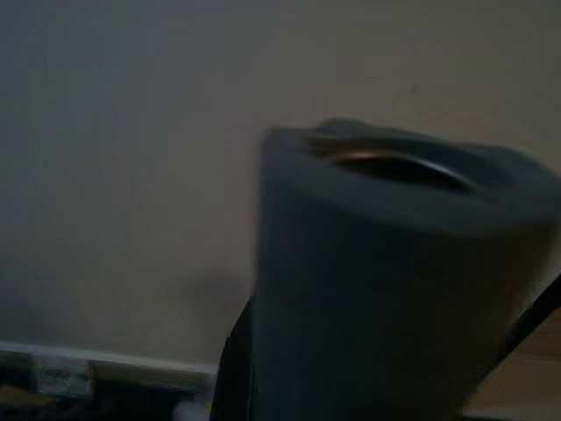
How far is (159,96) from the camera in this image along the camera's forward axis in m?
0.334

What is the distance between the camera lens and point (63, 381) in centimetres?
69.2

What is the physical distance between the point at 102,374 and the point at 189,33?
68.9 centimetres

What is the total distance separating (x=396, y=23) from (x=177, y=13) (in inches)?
6.77

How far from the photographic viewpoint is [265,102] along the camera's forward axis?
319 millimetres

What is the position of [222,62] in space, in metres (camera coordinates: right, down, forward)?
(-0.050, -0.122, 0.305)

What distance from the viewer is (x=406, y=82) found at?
0.954ft

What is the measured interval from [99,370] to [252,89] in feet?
2.170

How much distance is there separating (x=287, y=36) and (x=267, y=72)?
0.033 m

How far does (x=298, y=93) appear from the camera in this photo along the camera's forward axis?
0.308 m

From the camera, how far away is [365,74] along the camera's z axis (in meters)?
0.292

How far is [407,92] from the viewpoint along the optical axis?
29.5 centimetres

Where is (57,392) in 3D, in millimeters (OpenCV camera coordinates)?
(-436, 366, 697)

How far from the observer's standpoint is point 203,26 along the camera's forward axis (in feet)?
0.949

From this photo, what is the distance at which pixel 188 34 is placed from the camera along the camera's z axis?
0.967ft

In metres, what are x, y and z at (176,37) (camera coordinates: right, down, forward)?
(-0.086, -0.140, 0.297)
